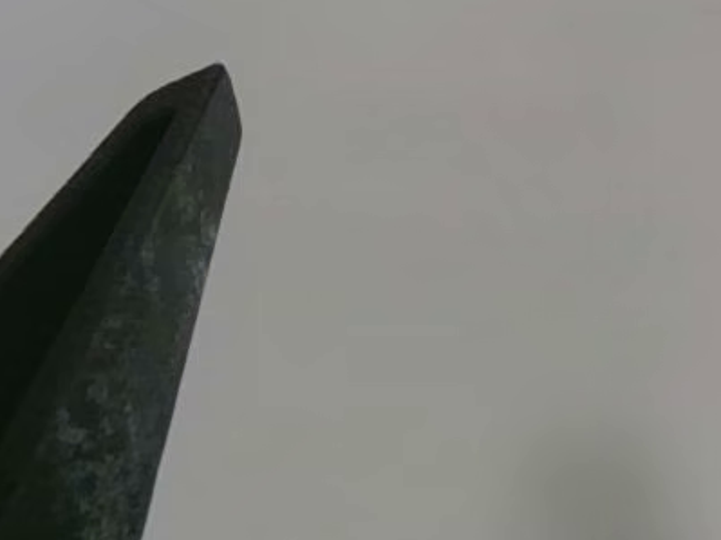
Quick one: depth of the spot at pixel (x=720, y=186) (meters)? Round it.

Around 0.26 m.

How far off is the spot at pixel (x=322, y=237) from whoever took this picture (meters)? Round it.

The depth is 0.26 m.

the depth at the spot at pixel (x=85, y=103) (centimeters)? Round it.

Looks like 30 cm.

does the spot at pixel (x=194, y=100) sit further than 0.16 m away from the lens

no

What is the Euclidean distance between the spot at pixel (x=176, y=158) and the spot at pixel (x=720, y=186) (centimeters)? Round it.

18 cm or so.

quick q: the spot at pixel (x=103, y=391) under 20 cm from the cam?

yes

